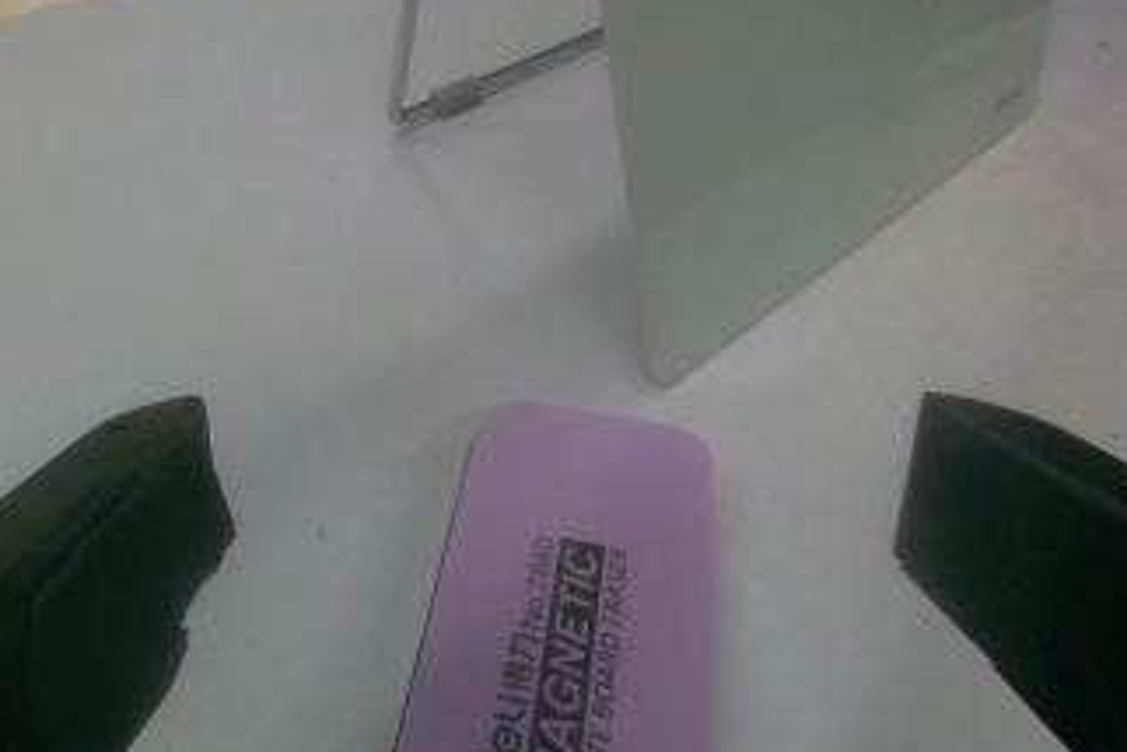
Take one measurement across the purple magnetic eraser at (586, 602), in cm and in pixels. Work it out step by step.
Real size ~ 5.0 cm
Opposite edges: (436, 599), (709, 605)
Size in the image = sqrt((709 - 436)**2 + (605 - 599)**2) = 273 px
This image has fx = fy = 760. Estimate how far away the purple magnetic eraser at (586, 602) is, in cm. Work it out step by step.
Distance from the camera = focal length * real size / size in the image = 760 * 5.0 / 273 = 13.9 cm
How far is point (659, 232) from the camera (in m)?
0.18
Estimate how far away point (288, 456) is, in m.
0.19
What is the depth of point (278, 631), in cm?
16.4
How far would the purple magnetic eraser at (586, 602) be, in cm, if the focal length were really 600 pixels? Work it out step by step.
Distance from the camera = focal length * real size / size in the image = 600 * 5.0 / 273 = 11.0 cm
